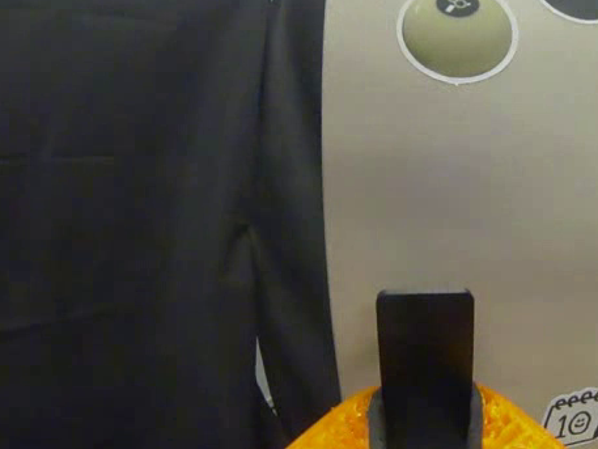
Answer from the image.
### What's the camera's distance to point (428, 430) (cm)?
13.0 centimeters

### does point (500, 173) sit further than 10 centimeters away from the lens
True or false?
true

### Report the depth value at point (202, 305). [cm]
71.3 centimeters

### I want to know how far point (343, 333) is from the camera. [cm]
16.7 centimeters

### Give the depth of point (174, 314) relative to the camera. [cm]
69.7 centimeters

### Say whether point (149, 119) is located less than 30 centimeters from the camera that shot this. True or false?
false

